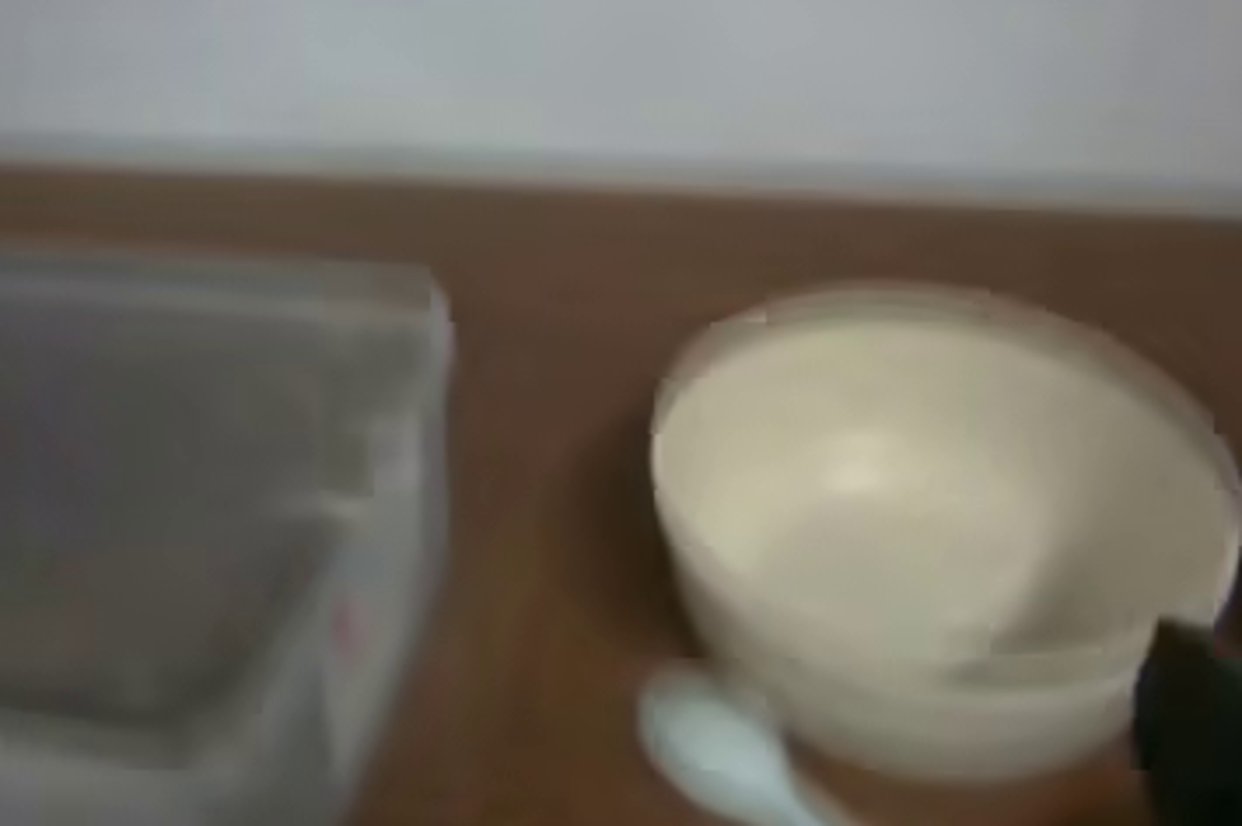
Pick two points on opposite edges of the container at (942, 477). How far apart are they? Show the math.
Actual size ≈ 15.7 cm
Opposite edges: (666, 533), (1240, 533)
Apparent size = 1240 − 666 = 574 px
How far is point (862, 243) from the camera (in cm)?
59.0
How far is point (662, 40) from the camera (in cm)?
63.6
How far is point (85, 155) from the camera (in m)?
0.730
